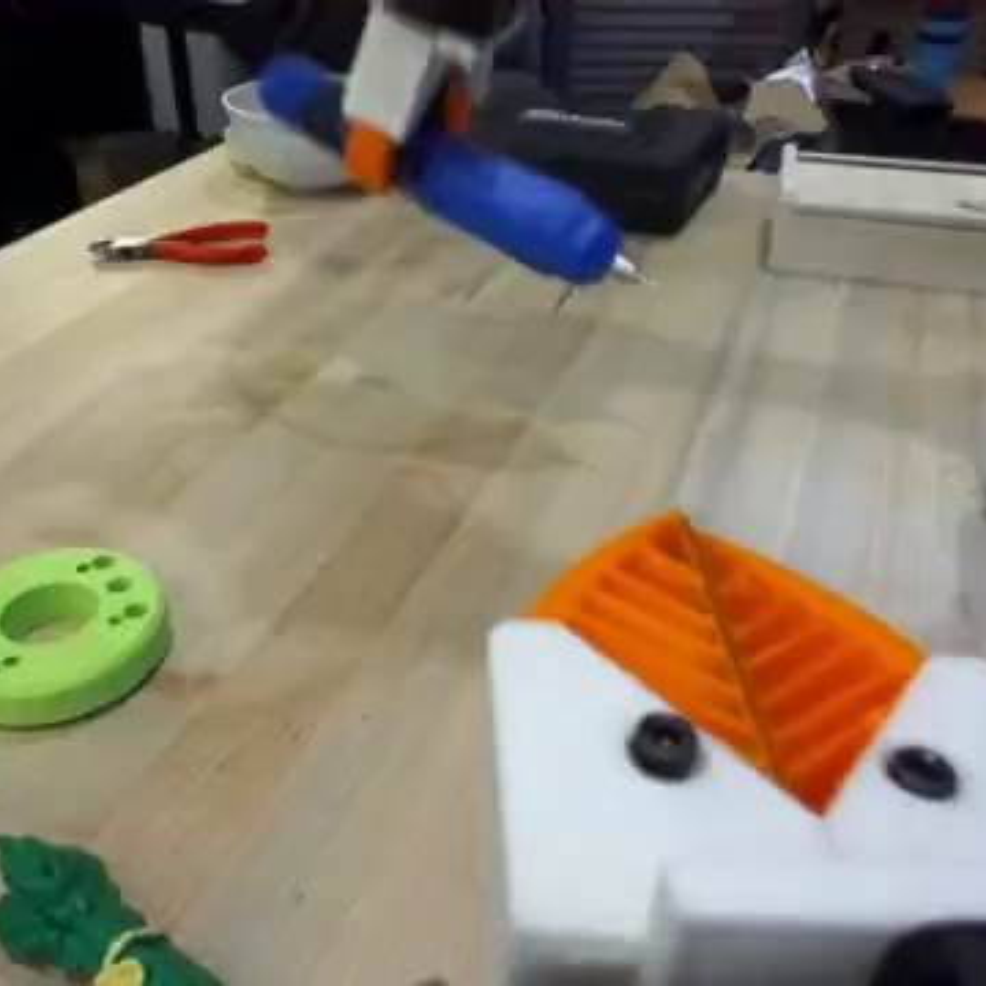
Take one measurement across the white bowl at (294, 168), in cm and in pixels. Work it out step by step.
Physical span ≈ 11.0 cm
Opposite edges: (222, 99), (320, 190)
Apparent span = √((320 − 222)² + (190 − 99)²) = 134 px
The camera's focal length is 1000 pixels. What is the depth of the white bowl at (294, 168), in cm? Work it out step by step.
Depth = focal length × physical span ÷ apparent span = 1000 × 11.0 ÷ 134 = 82.1 cm
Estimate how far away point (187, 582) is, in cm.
44.4
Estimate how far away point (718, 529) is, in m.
0.47
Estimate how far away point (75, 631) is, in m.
0.41
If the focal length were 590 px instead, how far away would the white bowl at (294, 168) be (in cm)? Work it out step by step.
Depth = focal length × physical span ÷ apparent span = 590 × 11.0 ÷ 134 = 48.4 cm
